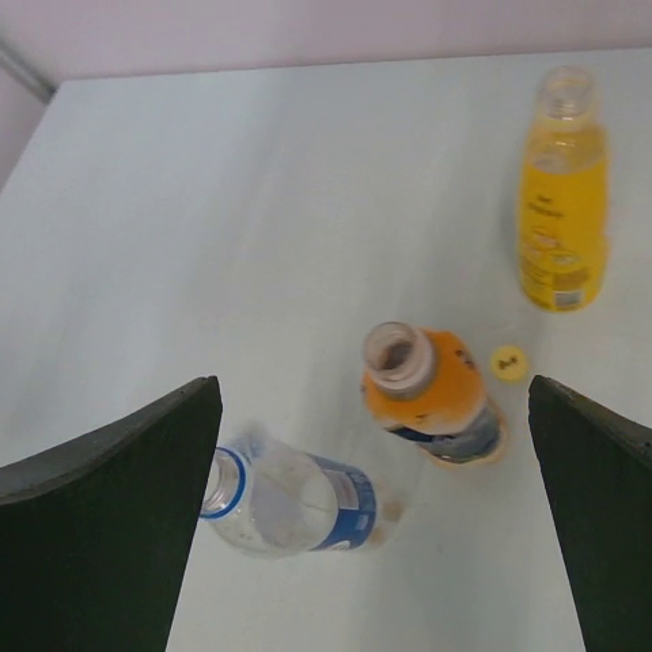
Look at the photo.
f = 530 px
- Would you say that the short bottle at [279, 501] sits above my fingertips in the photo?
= no
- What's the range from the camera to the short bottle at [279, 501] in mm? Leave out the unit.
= 259
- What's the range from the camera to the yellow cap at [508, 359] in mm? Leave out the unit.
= 430
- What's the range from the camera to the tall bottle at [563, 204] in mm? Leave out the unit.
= 310
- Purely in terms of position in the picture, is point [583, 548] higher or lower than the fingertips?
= lower
